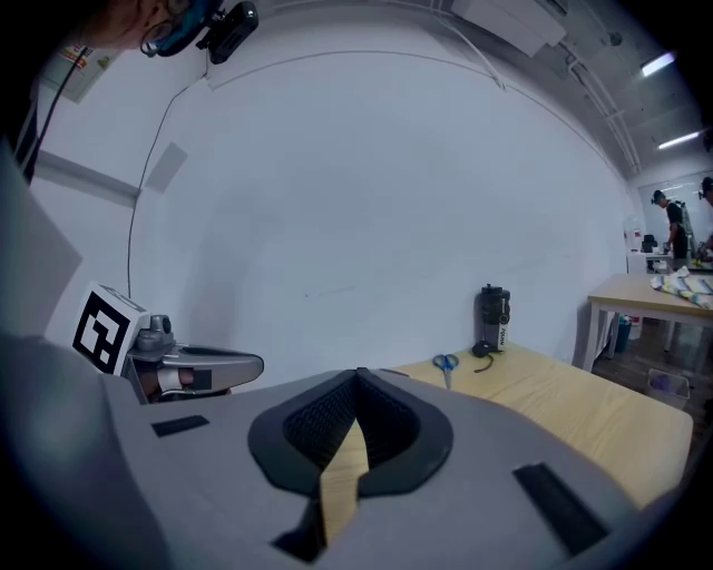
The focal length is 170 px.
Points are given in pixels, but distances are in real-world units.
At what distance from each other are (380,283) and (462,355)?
0.333 metres

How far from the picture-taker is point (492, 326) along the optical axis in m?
0.397

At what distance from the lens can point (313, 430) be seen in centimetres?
6.2

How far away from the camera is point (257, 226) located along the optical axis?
42.5 centimetres

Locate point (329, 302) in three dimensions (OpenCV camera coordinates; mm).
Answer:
(-74, 45, 441)

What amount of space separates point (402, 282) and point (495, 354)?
35.2 cm

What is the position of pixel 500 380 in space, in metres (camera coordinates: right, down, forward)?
(0.325, 0.215, 0.282)

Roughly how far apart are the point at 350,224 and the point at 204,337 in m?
0.584

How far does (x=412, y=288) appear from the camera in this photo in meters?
0.449

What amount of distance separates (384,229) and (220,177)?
57.1 cm

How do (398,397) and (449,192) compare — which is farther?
(449,192)

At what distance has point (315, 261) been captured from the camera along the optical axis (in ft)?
1.431

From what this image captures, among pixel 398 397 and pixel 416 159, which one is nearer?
pixel 398 397

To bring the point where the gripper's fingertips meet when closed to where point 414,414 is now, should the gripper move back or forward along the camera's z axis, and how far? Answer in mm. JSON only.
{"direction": "back", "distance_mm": 49}

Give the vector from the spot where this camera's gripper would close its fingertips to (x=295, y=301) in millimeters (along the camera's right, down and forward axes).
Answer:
(-158, -10, 330)

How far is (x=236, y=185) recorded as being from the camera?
415 mm

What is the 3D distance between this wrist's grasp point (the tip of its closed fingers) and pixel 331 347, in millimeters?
363

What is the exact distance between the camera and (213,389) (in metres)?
0.111

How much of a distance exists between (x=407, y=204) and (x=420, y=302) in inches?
11.01

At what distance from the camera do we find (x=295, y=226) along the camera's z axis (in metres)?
0.430

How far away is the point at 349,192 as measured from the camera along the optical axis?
0.433 metres

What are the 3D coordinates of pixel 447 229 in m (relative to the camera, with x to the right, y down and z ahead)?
(0.264, -0.163, 0.448)

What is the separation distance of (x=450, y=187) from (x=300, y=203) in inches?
17.97

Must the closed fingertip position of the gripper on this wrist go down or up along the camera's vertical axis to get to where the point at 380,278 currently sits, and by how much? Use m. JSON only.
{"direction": "up", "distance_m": 0.070}
